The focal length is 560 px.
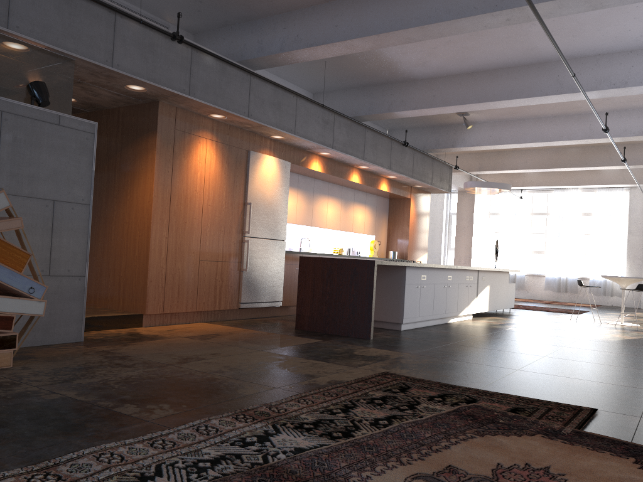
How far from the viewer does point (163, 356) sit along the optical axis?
486 centimetres

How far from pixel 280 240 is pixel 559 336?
445 cm

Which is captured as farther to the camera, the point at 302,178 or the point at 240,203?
the point at 302,178

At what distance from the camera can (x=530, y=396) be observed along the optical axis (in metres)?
4.11

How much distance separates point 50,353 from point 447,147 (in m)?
9.10

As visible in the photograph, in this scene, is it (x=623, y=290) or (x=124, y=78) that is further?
(x=623, y=290)

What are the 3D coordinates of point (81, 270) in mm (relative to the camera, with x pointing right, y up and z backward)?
(-2548, -165, -5369)

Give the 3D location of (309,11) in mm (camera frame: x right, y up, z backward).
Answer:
(-436, 2916, -6709)

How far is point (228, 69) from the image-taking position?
272 inches

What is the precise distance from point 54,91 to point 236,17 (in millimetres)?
2793

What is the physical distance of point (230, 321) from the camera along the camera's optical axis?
7715 millimetres

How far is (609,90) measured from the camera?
7.61 m

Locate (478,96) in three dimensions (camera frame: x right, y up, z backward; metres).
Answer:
(2.04, 2.40, -8.54)

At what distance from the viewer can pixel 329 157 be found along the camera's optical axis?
9.63 m

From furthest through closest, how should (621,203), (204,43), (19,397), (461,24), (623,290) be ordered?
(621,203) → (623,290) → (204,43) → (461,24) → (19,397)

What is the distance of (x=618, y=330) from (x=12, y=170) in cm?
929

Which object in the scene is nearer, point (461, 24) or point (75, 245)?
point (75, 245)

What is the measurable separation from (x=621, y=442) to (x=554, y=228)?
16758mm

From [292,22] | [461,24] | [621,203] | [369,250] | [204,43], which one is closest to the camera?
[461,24]

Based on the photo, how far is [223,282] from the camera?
769cm

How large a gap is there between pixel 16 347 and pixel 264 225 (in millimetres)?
4449

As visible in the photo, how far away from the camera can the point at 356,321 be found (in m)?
6.82

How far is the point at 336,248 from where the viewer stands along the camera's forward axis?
11.0m
